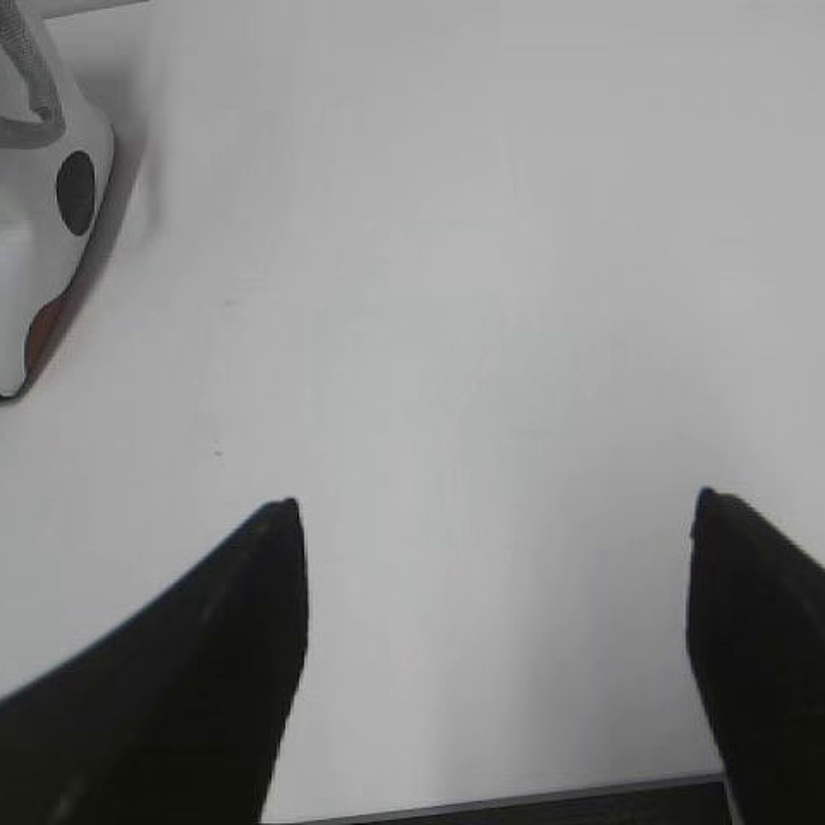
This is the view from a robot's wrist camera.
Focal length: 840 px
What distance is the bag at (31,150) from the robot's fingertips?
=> 416 mm
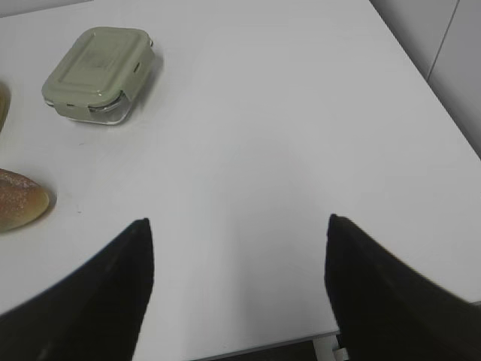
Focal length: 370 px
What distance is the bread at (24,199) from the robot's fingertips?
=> 323 mm
